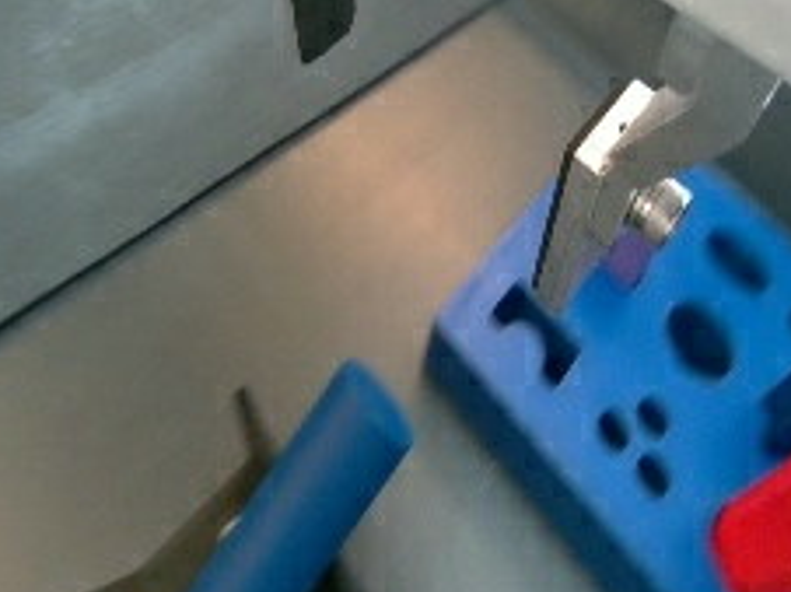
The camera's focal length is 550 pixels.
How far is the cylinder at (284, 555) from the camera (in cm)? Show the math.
True span: about 3.7 cm
Endpoints: (238, 523), (316, 577)
Apparent span = sqrt((316 - 238)^2 + (577 - 523)^2) = 95 px
Depth = focal length * true span / apparent span = 550 * 3.7 / 95 = 21.4 cm
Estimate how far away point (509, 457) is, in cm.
32.8
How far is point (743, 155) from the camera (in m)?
0.462
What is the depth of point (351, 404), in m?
0.218
